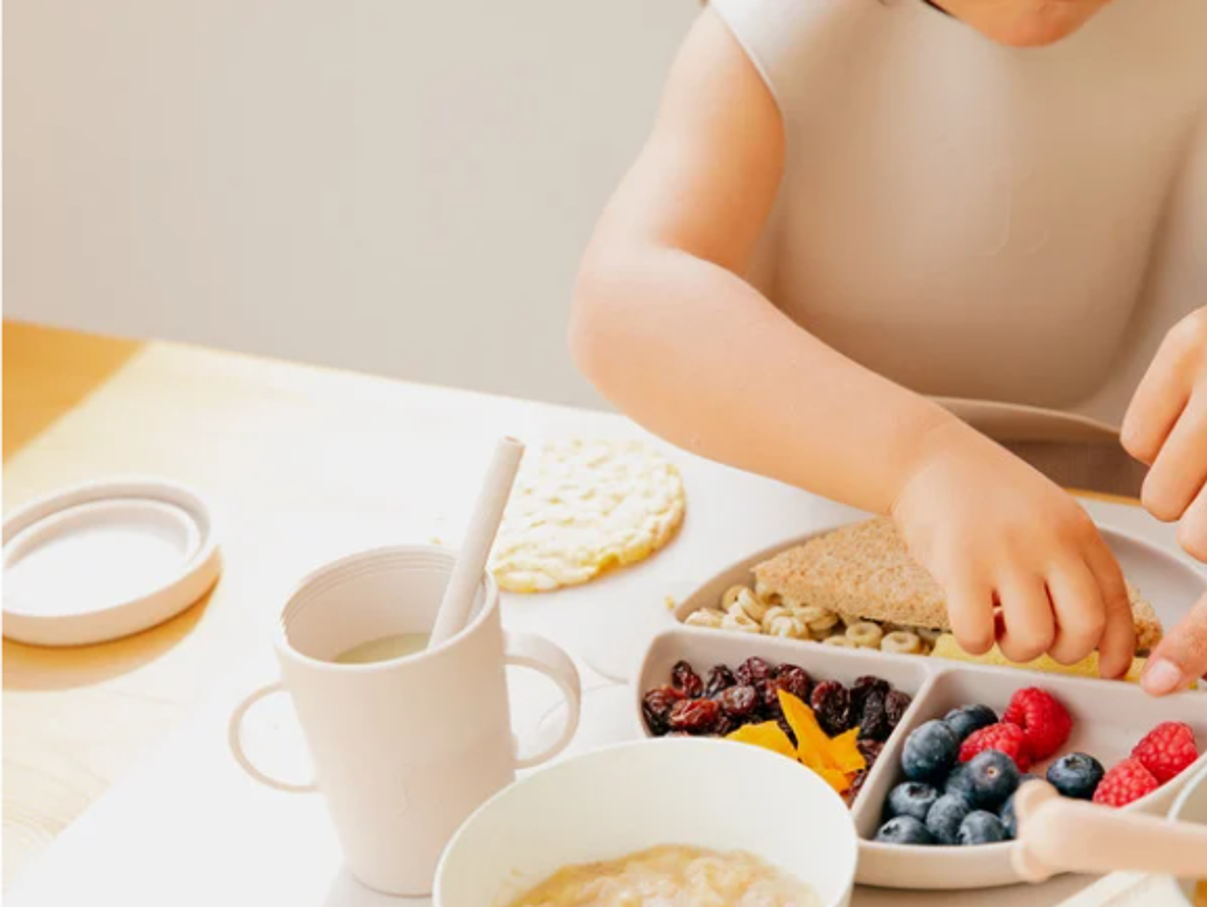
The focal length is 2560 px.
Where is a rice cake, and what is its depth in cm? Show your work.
Pixel: (585, 513)
Edges: (491, 561), (677, 469)
Apparent size = √((677 - 491)² + (561 - 469)²) = 208 px
Physical size ≈ 7.3 cm
Distance = focal length · physical size / apparent size = 2560 · 7.3 / 208 = 89.8 cm
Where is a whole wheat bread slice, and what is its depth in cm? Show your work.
Pixel: (886, 582)
Edges: (761, 565), (1162, 628)
Apparent size = √((1162 - 761)² + (628 - 565)²) = 406 px
Physical size ≈ 13.2 cm
Distance = focal length · physical size / apparent size = 2560 · 13.2 / 406 = 83.2 cm
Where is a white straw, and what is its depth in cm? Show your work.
Pixel: (477, 540)
Edges: (433, 646), (514, 437)
Apparent size = √((514 - 433)² + (646 - 437)²) = 224 px
Physical size ≈ 6.2 cm
Distance = focal length · physical size / apparent size = 2560 · 6.2 / 224 = 70.9 cm
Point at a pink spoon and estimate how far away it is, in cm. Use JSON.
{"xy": [1191, 849], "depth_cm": 59.9}
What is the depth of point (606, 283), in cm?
88.4
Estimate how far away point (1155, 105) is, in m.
0.977
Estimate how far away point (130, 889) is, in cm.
74.2
